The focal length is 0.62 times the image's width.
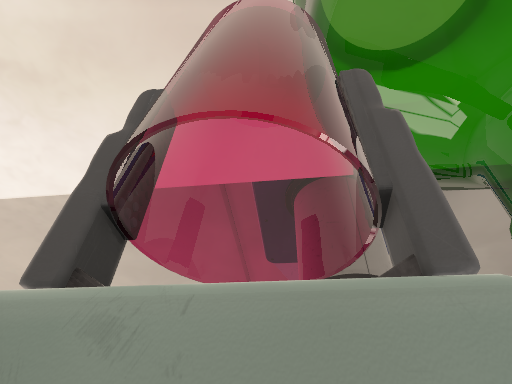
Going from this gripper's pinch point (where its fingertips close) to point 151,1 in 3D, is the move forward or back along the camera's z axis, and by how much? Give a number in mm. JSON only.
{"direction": "forward", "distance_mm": 142}

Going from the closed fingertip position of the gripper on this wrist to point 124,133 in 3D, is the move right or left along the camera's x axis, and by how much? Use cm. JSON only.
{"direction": "left", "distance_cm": 4.1}

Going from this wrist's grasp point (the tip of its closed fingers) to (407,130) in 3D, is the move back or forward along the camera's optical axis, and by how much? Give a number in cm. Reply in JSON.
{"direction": "back", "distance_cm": 4.2}

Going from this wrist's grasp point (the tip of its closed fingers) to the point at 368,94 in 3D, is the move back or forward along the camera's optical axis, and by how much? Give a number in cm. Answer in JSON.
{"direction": "back", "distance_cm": 2.7}

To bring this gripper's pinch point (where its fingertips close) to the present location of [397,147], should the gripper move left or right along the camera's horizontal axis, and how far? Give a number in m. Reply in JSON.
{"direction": "right", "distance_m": 0.037}

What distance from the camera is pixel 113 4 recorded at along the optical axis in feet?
0.898

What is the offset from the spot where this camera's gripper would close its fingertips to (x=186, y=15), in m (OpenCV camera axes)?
(-0.059, -0.112, 0.149)

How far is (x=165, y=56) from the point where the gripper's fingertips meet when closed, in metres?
0.214

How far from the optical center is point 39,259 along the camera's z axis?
7.1 centimetres

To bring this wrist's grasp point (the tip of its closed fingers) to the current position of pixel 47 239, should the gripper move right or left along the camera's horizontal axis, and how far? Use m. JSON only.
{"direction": "left", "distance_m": 0.047}

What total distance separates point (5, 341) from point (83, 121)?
14.54 inches

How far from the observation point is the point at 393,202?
0.074m

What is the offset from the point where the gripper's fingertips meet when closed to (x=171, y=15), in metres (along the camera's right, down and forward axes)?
(-0.072, -0.113, 0.150)

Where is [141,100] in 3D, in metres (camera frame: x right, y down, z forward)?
(-0.041, -0.033, 0.117)

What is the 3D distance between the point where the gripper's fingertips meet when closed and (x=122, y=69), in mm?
240

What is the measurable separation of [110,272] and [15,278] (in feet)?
5.993

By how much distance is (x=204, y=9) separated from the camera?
27.4cm

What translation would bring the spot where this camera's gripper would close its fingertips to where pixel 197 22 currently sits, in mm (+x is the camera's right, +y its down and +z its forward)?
(-50, -108, 153)

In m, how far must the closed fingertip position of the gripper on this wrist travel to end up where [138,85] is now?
0.240

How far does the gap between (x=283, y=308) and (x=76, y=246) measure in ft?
0.177
